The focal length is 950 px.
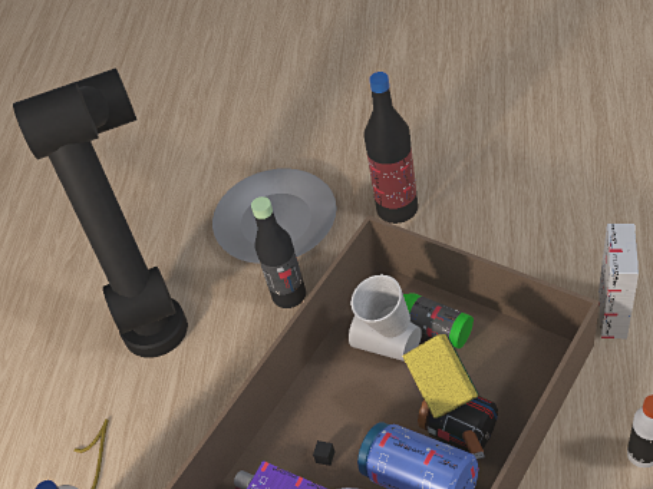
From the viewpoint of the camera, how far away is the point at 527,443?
4.241 ft

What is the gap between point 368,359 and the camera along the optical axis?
1.522 meters

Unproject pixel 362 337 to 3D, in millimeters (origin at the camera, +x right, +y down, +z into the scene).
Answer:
(56, 146, 1479)

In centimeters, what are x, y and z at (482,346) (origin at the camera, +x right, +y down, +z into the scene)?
(25.0, 16.2, 150.4)

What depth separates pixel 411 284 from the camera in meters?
1.604

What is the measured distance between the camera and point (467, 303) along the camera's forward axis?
1.562 meters

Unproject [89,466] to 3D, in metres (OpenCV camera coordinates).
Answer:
(-0.368, 0.346, 1.479)

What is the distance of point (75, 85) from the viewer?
1.376 meters

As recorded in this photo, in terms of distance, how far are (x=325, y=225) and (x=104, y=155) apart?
1.691ft

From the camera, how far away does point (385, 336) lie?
1.446 metres

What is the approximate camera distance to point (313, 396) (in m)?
1.493

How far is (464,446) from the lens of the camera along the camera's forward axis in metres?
1.348

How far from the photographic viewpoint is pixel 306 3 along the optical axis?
214.7 centimetres
